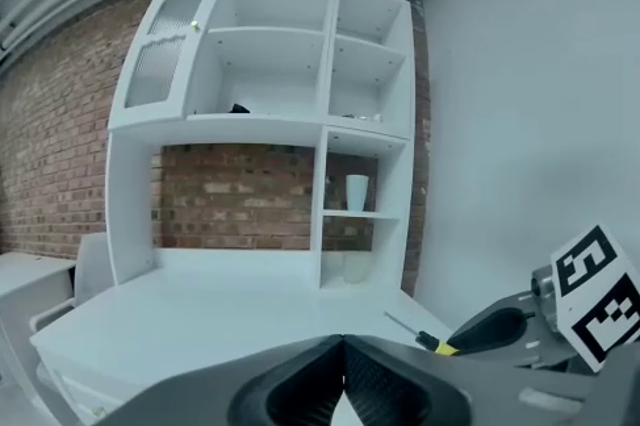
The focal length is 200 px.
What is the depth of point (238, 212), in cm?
79.5
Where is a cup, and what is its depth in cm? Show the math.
Pixel: (358, 189)
Opposite edges: (357, 175), (357, 212)
Apparent span = 212 − 175 = 37 px
True span ≈ 12.9 cm
Depth = focal length × true span ÷ apparent span = 200 × 12.9 ÷ 37 = 69.7 cm
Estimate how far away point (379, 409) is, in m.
0.075
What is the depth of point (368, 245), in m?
0.981
